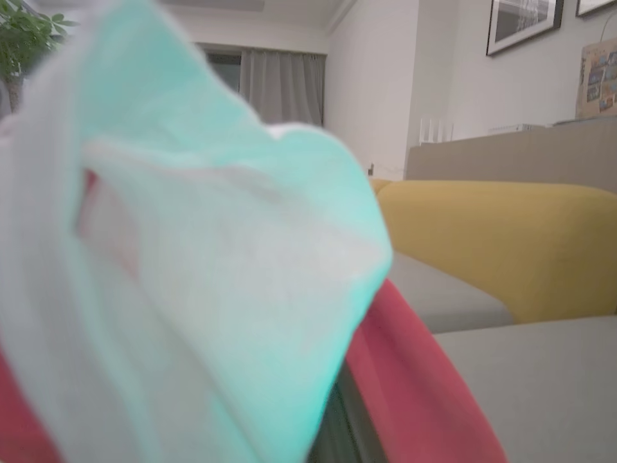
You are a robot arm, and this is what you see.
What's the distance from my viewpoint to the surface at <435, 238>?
Approximately 136.3 cm.
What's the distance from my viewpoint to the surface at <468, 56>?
Approximately 208.7 cm.
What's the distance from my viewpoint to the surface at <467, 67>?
Approximately 209.4 cm.
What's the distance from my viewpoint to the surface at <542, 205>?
Approximately 93.4 cm.
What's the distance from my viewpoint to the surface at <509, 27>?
Approximately 179.0 cm.
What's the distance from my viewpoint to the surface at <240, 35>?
Approximately 363.9 cm.
